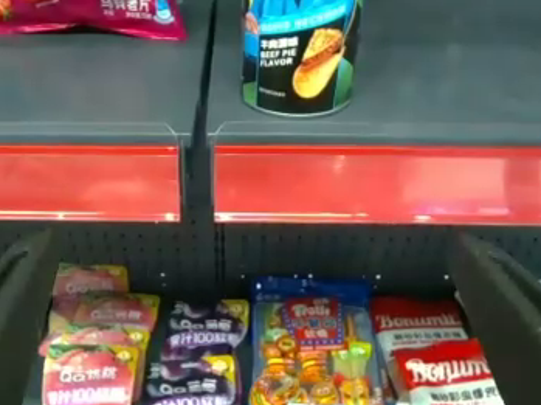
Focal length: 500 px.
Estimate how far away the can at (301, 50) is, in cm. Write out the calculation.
Physical size ≈ 5.8 cm
Edge pixels: (244, 50), (355, 50)
Apparent size = 355 - 244 = 111 px
Distance from the camera = focal length · physical size / apparent size = 500 · 5.8 / 111 = 26.1 cm
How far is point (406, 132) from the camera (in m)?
0.253
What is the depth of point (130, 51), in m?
0.354
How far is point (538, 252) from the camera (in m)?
0.700
